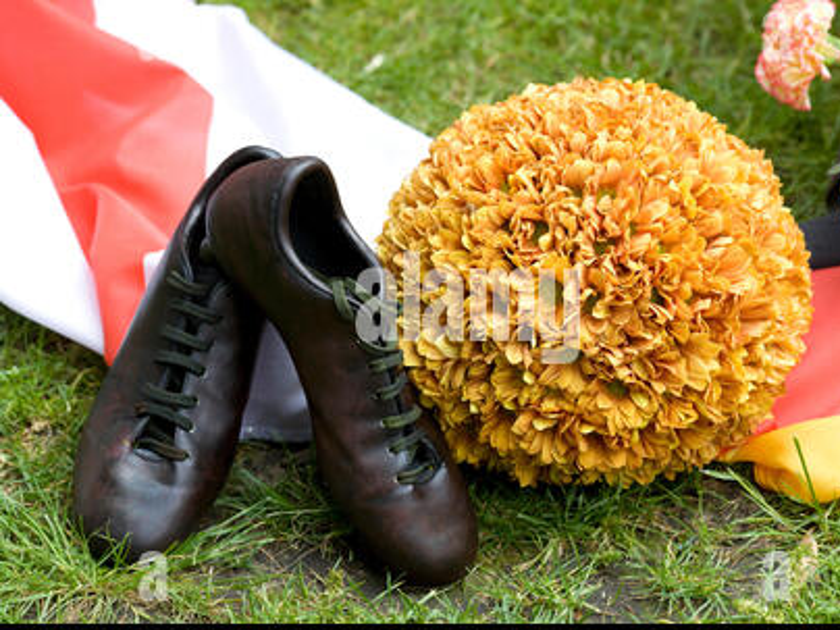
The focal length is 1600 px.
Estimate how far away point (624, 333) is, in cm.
94.6
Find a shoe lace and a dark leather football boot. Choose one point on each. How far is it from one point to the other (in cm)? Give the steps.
Shoe lace: at (394, 387), depth ≈ 98.1 cm
Dark leather football boot: at (346, 366), depth ≈ 98.3 cm
Difference in the image plane ≈ 3.2 cm
Depth difference = 98.3 - 98.1 = 0.2 cm
Distance = √(difference in the image plane² + depth difference²) = √(3.2² + 0.2²) = 3.2 cm
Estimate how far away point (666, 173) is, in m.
0.966
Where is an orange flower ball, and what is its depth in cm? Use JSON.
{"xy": [633, 292], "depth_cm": 93.9}
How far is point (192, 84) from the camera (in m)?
1.222
